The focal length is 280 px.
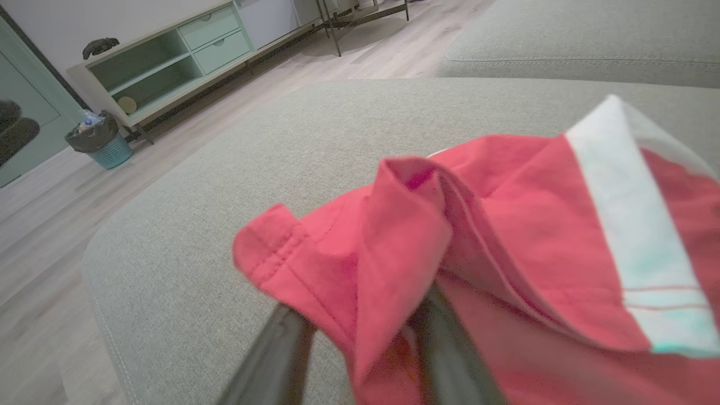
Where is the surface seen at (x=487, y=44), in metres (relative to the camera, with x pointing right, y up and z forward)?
(0.222, 0.316, 0.477)

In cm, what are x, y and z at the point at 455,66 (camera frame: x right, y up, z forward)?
(17.4, 29.1, 50.3)

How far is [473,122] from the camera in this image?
0.830ft

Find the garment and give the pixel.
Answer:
(507,225)

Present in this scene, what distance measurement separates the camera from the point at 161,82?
1699 mm

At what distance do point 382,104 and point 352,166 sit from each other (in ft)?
0.418

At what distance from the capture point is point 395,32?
1963 mm

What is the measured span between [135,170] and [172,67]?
72.9 centimetres

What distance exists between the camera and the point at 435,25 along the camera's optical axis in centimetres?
185.5

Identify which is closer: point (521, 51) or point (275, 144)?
point (275, 144)

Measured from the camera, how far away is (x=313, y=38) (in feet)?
8.333

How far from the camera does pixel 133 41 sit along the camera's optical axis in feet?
4.825

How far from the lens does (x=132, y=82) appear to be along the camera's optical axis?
154.1 cm

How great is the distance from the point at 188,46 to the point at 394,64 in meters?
1.282

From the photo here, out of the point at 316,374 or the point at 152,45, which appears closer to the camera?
the point at 316,374

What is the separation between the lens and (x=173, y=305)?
8.77 inches

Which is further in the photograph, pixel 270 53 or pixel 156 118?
pixel 270 53

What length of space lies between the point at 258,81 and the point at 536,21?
2.006m
